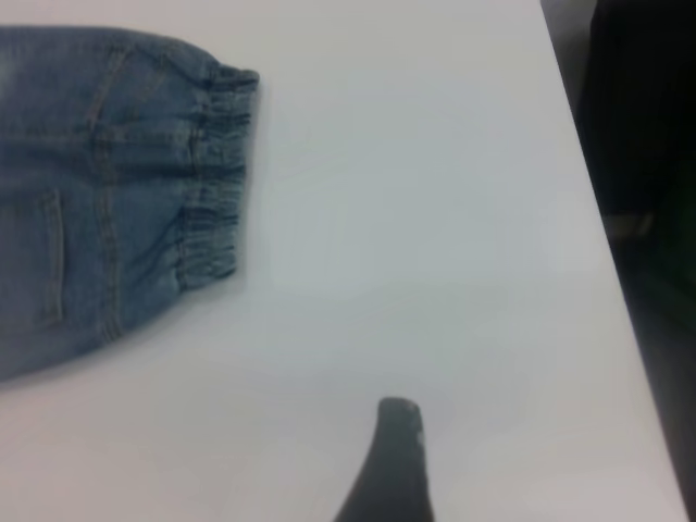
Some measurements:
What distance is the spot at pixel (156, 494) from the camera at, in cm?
40.1 centimetres or so.
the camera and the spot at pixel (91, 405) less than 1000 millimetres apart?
yes
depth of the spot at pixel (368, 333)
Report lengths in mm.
The depth is 451 millimetres.
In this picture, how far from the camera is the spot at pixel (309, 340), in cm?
Depth: 45.1 centimetres.
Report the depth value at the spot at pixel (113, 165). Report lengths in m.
The spot at pixel (113, 165) sits about 0.514 metres away.
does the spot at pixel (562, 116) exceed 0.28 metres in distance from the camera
yes
